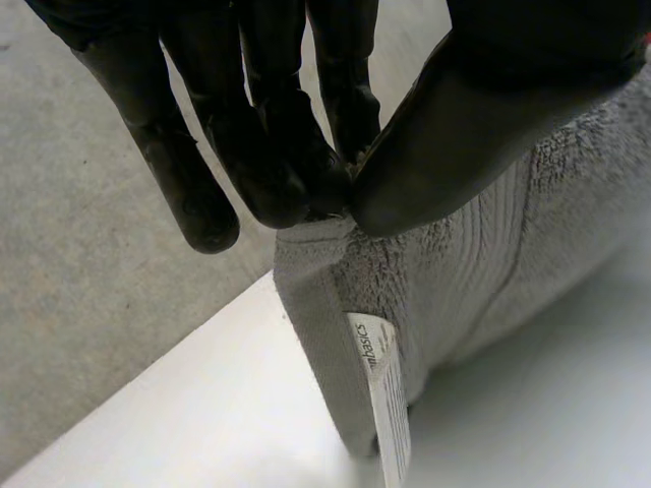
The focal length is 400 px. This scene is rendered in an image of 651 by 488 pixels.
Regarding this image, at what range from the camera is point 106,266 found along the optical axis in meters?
0.61

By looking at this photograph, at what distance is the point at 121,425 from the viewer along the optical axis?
525mm

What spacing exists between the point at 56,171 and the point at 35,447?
39.1 cm

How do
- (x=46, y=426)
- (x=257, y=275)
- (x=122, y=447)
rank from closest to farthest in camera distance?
(x=122, y=447) → (x=46, y=426) → (x=257, y=275)

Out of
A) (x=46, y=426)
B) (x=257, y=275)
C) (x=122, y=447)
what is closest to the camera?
(x=122, y=447)

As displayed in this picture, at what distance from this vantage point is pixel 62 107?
57.7 cm

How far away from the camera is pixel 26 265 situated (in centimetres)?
55.0

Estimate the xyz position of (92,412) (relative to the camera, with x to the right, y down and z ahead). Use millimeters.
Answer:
(-352, 248, 593)

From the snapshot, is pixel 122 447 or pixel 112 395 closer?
pixel 122 447

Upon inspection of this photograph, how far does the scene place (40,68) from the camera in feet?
1.84

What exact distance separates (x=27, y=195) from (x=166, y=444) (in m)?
0.39

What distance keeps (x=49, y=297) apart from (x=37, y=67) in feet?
1.07

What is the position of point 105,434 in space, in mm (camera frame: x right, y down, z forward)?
(-292, 248, 523)

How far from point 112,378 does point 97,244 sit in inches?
8.22

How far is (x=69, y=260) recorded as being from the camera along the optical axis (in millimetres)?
580

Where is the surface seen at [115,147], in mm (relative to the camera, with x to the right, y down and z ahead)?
(-330, -156, 619)

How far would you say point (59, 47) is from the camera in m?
0.58

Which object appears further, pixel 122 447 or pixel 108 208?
pixel 108 208

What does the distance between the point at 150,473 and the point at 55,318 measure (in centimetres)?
29.0

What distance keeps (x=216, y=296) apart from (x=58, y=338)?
24.2 cm

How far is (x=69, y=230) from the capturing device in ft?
1.91

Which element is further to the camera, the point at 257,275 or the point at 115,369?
the point at 257,275

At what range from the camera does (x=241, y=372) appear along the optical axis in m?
0.51
